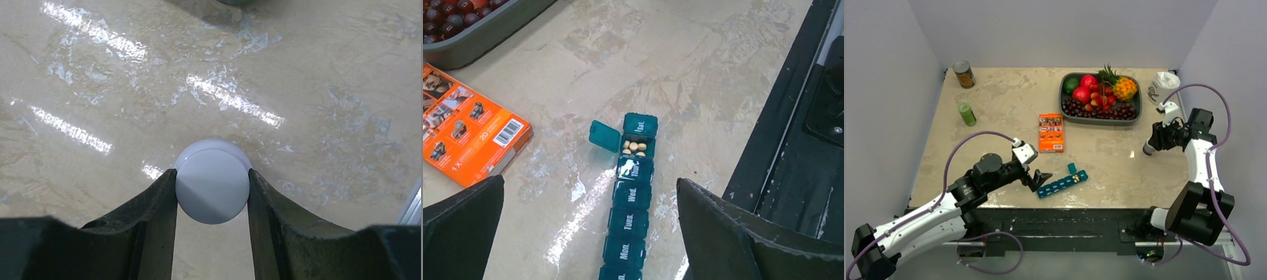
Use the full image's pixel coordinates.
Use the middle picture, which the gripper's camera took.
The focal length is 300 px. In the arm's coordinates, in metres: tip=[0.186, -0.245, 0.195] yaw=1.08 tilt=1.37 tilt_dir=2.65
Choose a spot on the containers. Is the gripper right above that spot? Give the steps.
Containers: at (631, 215)
Spot straight below the gripper: (595, 247)
Offset right in the image ≈ 0.036 m
Offset up in the image ≈ 0.025 m
Image right, in the arm's axes = (cos(yaw), sin(yaw)) = (cos(1.08), sin(1.08)) = (0.471, 0.882)
Image up, in the arm's axes = (-sin(yaw), cos(yaw)) = (-0.882, 0.471)
Move = offset right × image right + offset up × image up = 0.036 × (0.471, 0.882) + 0.025 × (-0.882, 0.471) = (-0.005, 0.044) m
New position = tip + move = (0.186, -0.245) + (-0.005, 0.044) = (0.181, -0.201) m
Distance to move = √((-0.005)² + 0.044²) = 0.044 m
Lined up (within 0.02 m)? 0.044 ≥ 0.02, so no
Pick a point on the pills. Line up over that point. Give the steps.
Pills: at (634, 147)
Spot straight below the gripper: (595, 247)
Offset right in the image ≈ 0.045 m
Offset up in the image ≈ 0.110 m
Image right, in the arm's axes = (cos(yaw), sin(yaw)) = (cos(1.08), sin(1.08)) = (0.471, 0.882)
Image up, in the arm's axes = (-sin(yaw), cos(yaw)) = (-0.882, 0.471)
Move = offset right × image right + offset up × image up = 0.045 × (0.471, 0.882) + 0.110 × (-0.882, 0.471) = (-0.076, 0.091) m
New position = tip + move = (0.186, -0.245) + (-0.076, 0.091) = (0.110, -0.154) m
Distance to move = √((-0.076)² + 0.091²) = 0.119 m
Lined up before the move (within 0.02 m)? 0.119 ≥ 0.02, so no
